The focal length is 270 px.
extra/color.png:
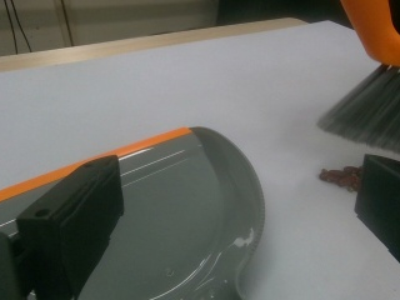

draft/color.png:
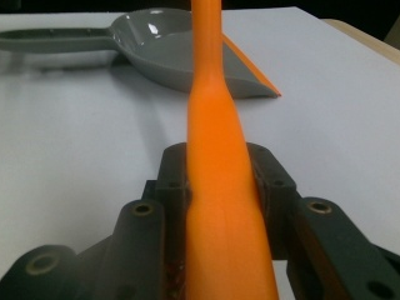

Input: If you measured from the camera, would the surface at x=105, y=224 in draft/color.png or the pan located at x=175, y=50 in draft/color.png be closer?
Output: The surface at x=105, y=224 in draft/color.png.
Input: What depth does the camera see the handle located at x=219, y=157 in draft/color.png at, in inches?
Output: 3.6 in.
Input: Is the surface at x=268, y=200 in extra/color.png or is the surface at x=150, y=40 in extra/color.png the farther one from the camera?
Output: The surface at x=150, y=40 in extra/color.png.
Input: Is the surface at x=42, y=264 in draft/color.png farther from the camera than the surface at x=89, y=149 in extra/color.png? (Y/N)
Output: N.
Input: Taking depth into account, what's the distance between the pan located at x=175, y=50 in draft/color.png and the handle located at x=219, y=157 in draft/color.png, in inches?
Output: 10.1 in.
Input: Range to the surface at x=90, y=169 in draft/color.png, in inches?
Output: 7.0 in.
